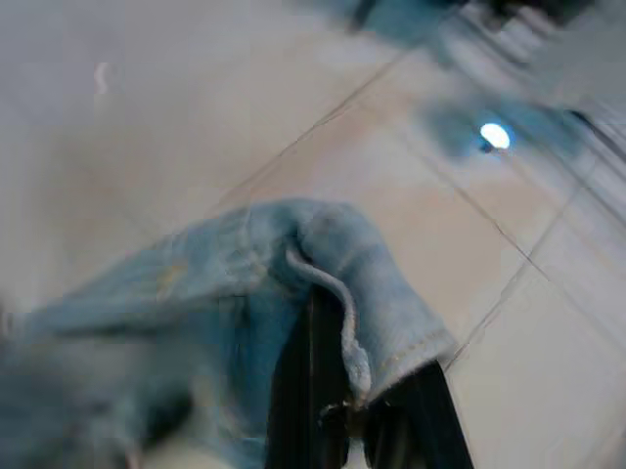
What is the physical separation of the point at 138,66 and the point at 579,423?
1.183 metres

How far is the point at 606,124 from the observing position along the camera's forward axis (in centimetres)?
101.6

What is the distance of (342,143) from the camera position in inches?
33.93

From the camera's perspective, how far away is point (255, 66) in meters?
0.873

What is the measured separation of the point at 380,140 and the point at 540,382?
61.0cm

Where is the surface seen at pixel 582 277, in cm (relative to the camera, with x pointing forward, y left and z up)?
(88.3, -60.6, -12.3)

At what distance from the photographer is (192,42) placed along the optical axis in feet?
2.841

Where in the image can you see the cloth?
[245, 294]

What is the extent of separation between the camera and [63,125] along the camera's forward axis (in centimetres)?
82.1

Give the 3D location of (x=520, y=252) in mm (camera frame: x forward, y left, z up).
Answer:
(871, -460, -64)

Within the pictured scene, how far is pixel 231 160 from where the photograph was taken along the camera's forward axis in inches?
32.31

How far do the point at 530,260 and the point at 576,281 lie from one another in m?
0.119

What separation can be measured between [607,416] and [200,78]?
3.657 ft

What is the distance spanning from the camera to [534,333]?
0.831 meters

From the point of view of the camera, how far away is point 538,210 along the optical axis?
90.7 centimetres
